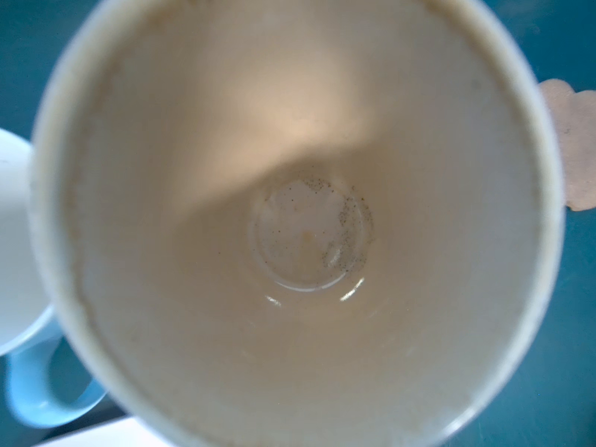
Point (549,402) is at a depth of 20 cm.
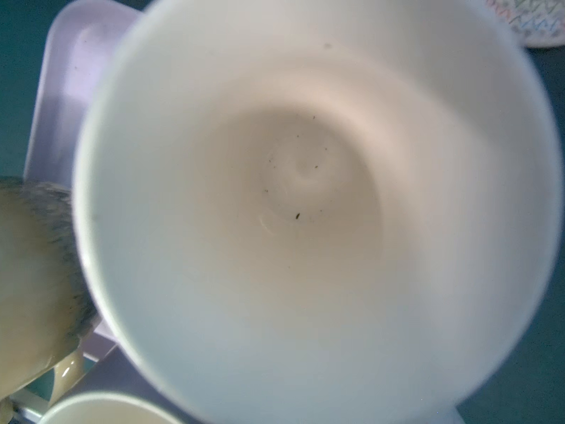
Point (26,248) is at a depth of 10 cm.
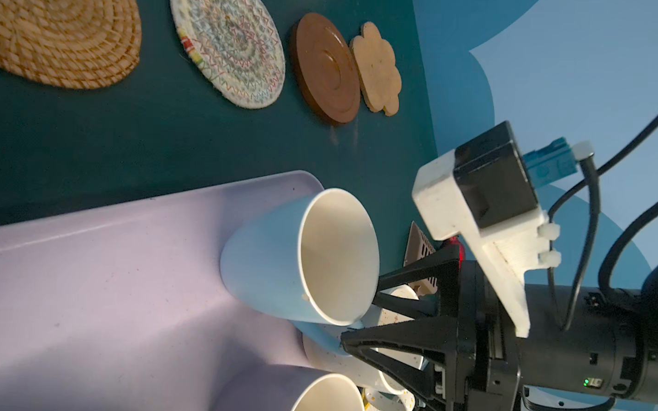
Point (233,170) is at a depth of 27 cm.
